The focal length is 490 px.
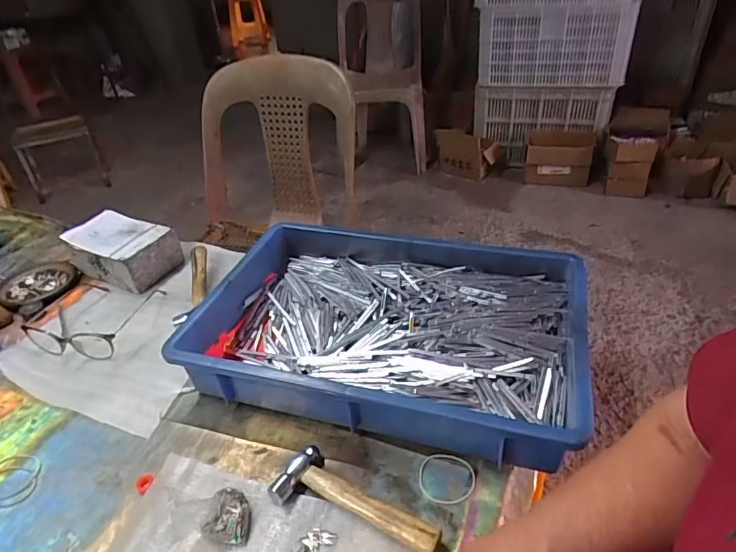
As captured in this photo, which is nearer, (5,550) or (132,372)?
(5,550)

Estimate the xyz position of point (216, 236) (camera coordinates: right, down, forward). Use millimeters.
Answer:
(-340, -89, 1093)

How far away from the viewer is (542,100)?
1.67m

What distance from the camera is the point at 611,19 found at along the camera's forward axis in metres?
1.47

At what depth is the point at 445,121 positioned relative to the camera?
77.56 inches

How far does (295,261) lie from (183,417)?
10.43 inches

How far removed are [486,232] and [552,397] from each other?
1.23m

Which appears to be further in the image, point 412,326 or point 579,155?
point 579,155

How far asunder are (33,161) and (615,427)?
232.3 centimetres

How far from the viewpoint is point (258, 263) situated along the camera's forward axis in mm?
660

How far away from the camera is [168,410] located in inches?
21.55

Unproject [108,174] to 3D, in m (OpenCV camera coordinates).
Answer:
(-1.154, -0.451, 2.170)

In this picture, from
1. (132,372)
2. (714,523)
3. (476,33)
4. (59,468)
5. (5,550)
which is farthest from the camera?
(476,33)

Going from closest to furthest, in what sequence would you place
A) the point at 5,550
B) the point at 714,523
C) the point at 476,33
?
the point at 714,523 < the point at 5,550 < the point at 476,33

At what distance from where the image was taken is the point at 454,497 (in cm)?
44.7

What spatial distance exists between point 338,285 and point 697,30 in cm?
163.9

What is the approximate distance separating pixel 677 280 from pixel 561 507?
49.32 inches

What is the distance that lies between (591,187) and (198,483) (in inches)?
65.63

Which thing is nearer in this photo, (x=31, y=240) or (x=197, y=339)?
(x=197, y=339)

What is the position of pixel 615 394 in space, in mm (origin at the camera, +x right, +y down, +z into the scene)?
(565, 271, 1111)

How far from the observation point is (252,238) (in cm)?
106.6

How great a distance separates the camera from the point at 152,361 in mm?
594

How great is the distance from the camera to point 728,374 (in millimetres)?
268
